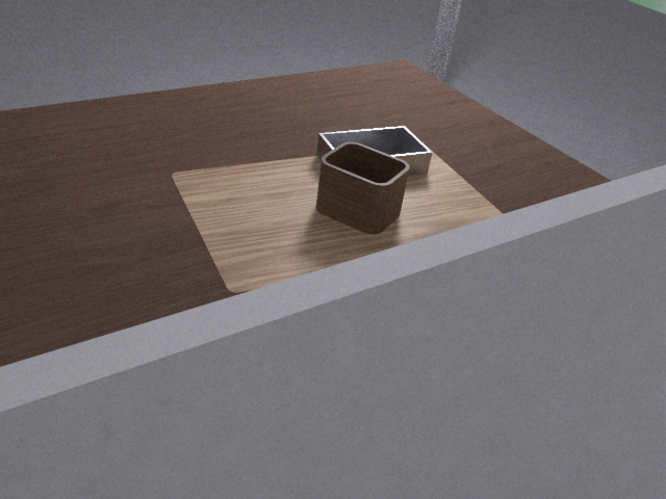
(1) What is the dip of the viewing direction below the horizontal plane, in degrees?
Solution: 36°
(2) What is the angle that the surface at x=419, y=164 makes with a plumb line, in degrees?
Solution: 0°
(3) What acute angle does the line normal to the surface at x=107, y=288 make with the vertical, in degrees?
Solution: 0°
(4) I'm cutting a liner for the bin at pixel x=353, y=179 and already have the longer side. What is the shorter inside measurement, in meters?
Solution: 0.086 metres
